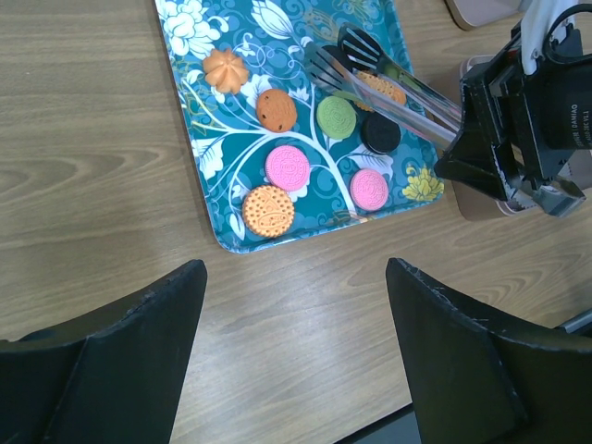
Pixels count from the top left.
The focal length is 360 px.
If the image gets a direction arrow showing which way the gripper must move to reach the green cookie located at (336, 115), does it point left or right?
Right.
If a wipe transition reveals the image starting from the right edge, is the gripper revealed before or after the green cookie located at (336, 115)?
After.
